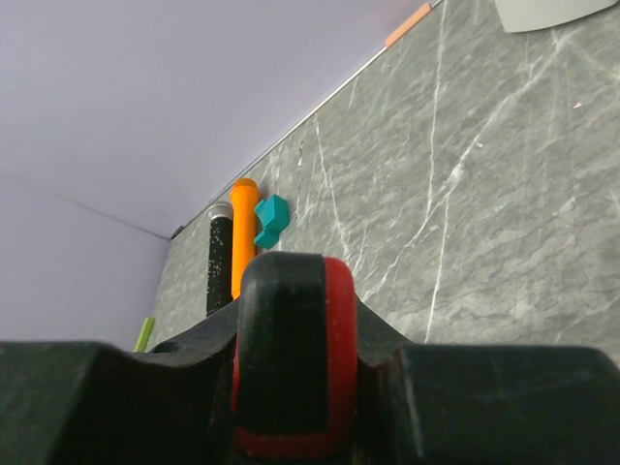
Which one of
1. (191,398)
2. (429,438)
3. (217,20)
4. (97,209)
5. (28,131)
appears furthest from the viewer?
(97,209)

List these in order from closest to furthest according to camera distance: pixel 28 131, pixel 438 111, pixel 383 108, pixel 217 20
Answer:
pixel 438 111
pixel 383 108
pixel 217 20
pixel 28 131

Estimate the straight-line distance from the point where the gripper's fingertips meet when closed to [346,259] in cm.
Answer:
26.5

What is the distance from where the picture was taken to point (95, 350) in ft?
0.117

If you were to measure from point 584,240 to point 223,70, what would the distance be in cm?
55.1

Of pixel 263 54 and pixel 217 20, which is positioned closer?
pixel 217 20

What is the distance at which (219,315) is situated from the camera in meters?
0.098

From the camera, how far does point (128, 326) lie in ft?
2.735

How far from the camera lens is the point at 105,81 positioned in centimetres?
62.0

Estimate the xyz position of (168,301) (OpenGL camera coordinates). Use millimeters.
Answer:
(-310, -148, -789)

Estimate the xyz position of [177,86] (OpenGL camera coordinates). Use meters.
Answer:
(-0.231, 0.238, -0.628)

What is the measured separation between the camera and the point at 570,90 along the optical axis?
293 millimetres

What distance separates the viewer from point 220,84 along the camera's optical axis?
0.627 metres

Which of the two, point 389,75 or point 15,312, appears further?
point 15,312

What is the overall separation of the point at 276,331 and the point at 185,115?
27.04 inches

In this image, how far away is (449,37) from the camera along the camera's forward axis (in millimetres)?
438

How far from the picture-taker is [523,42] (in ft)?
1.145

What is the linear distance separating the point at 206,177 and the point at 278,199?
321 millimetres

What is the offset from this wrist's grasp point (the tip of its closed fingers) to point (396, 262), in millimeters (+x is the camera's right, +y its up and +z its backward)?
(79, -11, -206)

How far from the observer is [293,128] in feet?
2.195

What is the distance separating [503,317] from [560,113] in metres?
0.164

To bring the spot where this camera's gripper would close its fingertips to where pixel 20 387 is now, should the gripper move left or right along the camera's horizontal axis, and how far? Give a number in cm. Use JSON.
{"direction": "left", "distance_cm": 1.9}

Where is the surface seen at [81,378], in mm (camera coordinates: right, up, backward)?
(-21, -13, -33)

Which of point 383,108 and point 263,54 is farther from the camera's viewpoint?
point 263,54

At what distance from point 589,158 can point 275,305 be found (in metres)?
0.280

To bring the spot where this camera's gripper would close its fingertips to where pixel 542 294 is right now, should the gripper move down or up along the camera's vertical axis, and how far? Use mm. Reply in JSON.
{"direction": "down", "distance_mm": 24}

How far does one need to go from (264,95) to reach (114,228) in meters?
0.528
